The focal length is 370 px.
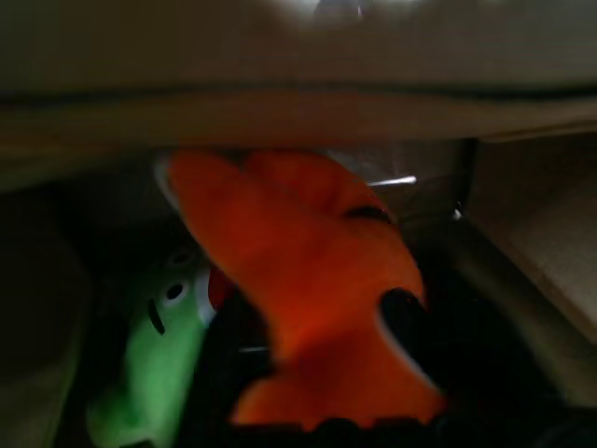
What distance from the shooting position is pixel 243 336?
8.2 cm

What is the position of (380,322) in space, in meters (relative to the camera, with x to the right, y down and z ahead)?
(0.019, 0.022, 0.081)

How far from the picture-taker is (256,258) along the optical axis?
89 mm

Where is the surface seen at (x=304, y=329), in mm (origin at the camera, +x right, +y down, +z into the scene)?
(2, 23, 81)

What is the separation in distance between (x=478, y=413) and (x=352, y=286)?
35 mm

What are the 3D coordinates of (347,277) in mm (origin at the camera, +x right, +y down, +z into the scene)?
(12, 13, 86)

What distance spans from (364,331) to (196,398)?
37 millimetres

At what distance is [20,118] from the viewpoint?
0.345ft

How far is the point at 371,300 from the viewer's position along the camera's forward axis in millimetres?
84

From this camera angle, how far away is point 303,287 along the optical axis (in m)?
0.085

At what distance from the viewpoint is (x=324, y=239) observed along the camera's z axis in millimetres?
91

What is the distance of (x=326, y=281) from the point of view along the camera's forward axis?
0.279ft

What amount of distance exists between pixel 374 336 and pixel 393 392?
1.1cm

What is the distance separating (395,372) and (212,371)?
38 millimetres

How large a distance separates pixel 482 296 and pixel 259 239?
5.3 centimetres

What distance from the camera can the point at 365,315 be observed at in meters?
0.081

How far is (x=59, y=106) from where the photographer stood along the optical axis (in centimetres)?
10.4
